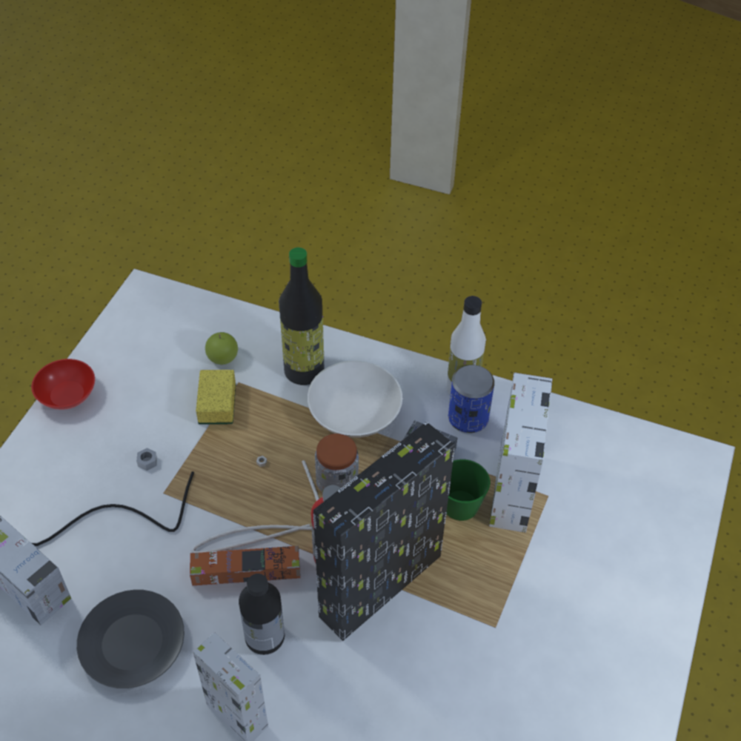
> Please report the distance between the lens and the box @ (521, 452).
about 1.62 meters
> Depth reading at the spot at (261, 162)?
about 3.33 meters
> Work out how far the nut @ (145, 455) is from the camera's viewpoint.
about 1.86 meters
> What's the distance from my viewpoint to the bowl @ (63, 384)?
about 1.97 meters
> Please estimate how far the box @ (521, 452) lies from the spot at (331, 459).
about 0.32 meters
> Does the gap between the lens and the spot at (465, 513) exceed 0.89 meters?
yes
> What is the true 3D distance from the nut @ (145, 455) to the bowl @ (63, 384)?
about 0.24 meters
